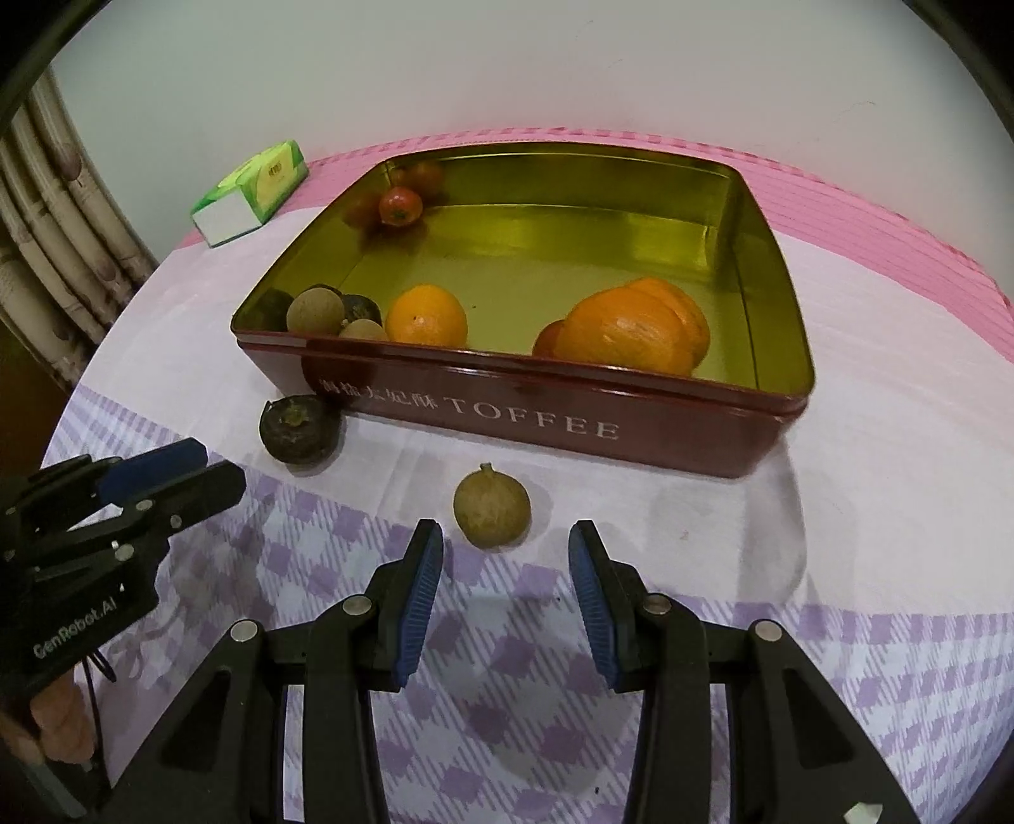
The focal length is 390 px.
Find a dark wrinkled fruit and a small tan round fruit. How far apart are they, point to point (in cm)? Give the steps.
Dark wrinkled fruit: pixel (301, 427), depth ≈ 14.4 cm
Small tan round fruit: pixel (491, 502), depth ≈ 11.7 cm
Difference across the image ≈ 8.2 cm
Depth difference = 14.4 − 11.7 = 2.7 cm
Straight-line distance = √(difference across the image² + depth difference²) = √(8.2² + 2.7²) = 8.6 cm
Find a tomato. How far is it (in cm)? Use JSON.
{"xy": [399, 204], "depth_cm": 22.5}
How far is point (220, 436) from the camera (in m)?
0.18
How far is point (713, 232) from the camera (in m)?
0.20
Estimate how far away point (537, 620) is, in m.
0.12
